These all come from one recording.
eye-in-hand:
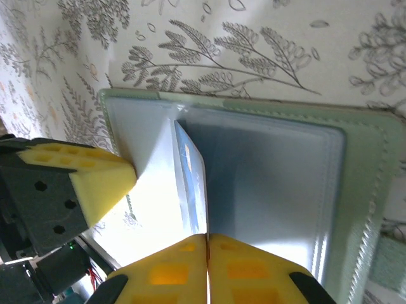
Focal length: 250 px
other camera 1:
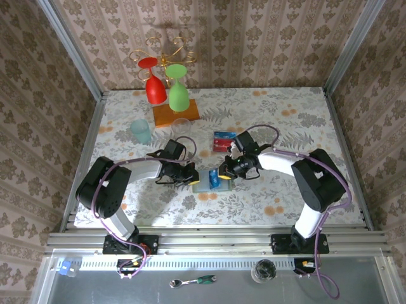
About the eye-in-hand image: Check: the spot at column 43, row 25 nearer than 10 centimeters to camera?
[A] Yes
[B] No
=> [B] No
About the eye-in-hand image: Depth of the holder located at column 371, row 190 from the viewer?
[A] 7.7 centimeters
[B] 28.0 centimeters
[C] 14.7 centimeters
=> [A] 7.7 centimeters
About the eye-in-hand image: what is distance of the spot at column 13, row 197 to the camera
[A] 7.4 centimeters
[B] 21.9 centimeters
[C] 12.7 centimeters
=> [C] 12.7 centimeters
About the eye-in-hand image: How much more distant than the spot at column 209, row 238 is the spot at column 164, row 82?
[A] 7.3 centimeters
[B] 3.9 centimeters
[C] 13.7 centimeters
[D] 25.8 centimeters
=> [B] 3.9 centimeters
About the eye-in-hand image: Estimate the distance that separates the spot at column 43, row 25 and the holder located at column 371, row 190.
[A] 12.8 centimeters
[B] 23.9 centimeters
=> [B] 23.9 centimeters
